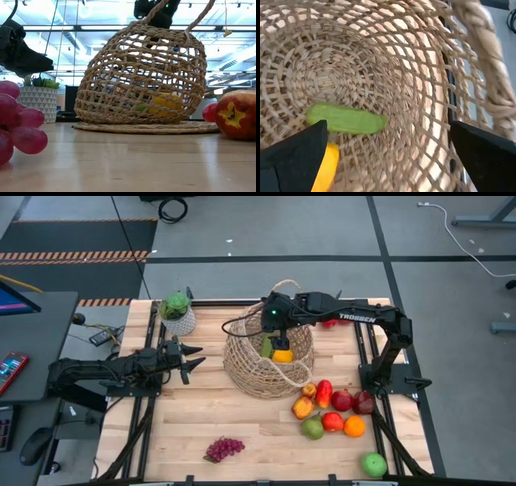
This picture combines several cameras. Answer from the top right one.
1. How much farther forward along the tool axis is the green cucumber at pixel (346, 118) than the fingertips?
About 140 mm.
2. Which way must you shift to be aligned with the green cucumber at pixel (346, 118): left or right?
Left.
